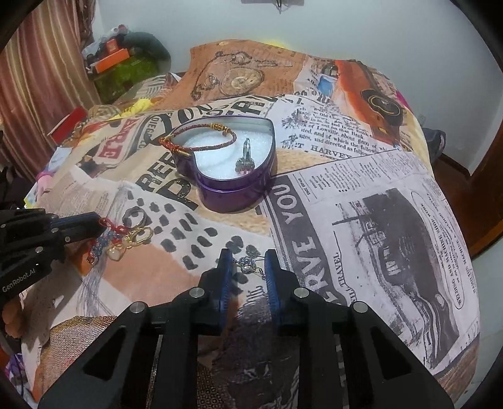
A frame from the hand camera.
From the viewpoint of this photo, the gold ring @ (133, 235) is 133mm away.
